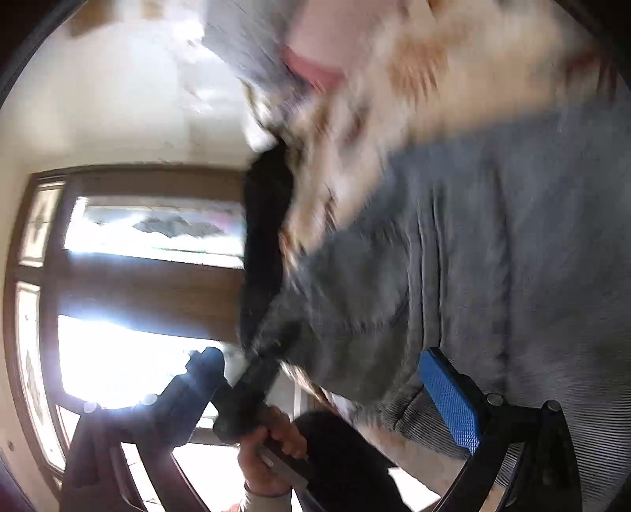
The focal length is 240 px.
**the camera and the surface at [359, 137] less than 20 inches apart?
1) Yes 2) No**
1

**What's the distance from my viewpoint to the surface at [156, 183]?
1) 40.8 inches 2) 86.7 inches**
1

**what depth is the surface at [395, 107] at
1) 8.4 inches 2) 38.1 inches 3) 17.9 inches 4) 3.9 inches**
1

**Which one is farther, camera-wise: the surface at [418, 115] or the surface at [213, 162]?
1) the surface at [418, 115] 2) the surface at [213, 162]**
2

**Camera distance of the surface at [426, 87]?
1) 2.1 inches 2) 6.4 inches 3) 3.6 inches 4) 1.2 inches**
2

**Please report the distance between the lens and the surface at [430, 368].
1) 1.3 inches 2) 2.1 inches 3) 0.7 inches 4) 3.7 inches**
4

